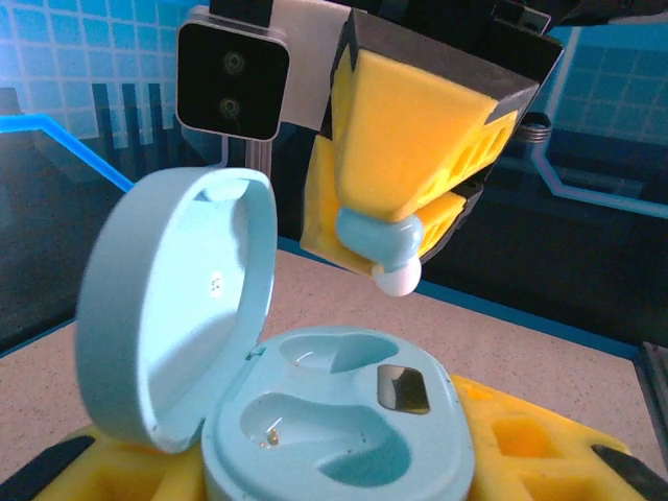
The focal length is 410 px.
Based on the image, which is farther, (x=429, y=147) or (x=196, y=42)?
(x=196, y=42)

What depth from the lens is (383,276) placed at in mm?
102

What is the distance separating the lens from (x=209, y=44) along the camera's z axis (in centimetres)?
14.8

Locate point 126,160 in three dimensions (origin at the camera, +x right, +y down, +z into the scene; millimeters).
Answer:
(-297, -129, 579)

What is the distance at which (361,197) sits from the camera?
90 mm

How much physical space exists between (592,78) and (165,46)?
0.604 metres

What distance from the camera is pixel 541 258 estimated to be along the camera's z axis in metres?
0.659

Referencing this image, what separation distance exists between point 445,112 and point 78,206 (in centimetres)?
57.5

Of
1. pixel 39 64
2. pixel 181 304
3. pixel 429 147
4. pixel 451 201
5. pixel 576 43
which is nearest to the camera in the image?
pixel 181 304

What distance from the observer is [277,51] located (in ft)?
0.501

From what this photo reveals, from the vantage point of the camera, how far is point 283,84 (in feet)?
0.524

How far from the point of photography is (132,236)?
4.4cm

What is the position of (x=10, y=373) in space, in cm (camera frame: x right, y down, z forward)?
(-36.1, 13.8, 45.0)

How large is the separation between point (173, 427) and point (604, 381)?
0.637 metres

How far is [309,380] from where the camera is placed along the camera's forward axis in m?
0.073

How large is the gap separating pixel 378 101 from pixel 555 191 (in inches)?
24.61

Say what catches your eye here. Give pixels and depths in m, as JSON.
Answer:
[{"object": "blue case", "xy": [334, 438], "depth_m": 0.063}, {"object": "held blue bud", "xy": [383, 237], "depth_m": 0.092}, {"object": "lid", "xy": [177, 313], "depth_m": 0.064}]

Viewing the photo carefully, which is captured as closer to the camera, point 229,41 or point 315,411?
point 315,411
